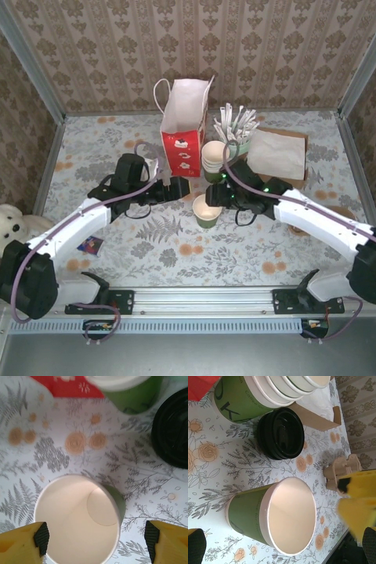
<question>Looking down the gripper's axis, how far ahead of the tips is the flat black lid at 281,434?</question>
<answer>24.6 centimetres along the approach axis.</answer>
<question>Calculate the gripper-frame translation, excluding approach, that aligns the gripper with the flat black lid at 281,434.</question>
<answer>0.0 centimetres to the left and 0.8 centimetres up, roughly.</answer>
